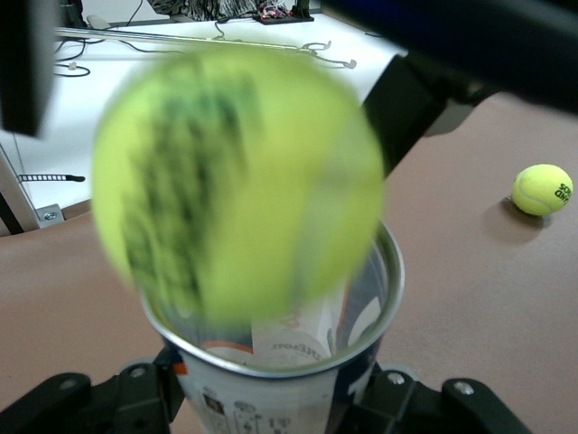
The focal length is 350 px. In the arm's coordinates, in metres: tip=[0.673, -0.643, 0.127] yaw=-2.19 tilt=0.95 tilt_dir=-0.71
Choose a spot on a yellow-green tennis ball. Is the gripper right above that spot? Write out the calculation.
Yellow-green tennis ball: at (237, 175)
Where the gripper would land: (269, 353)
Offset right in the picture ≈ -0.014 m
Offset up in the picture ≈ -0.016 m (as if seen from straight overhead; perspective puts the point's pixel above the landing spot)
Picture right, in the arm's axes = (cos(yaw), sin(yaw)) = (cos(-2.19), sin(-2.19)) = (-0.580, -0.814)
Picture up, in the arm's axes = (-sin(yaw), cos(yaw)) = (0.814, -0.580)
Move = offset right × picture right + offset up × picture up = -0.014 × (-0.580, -0.814) + (-0.016) × (0.814, -0.580) = (-0.005, 0.021) m
Target = tip + move = (0.673, -0.643) + (-0.005, 0.021) = (0.668, -0.622) m
Distance to move = √((-0.005)² + 0.021²) = 0.022 m
Lined up (within 0.02 m)? 0.022 ≥ 0.02, so no
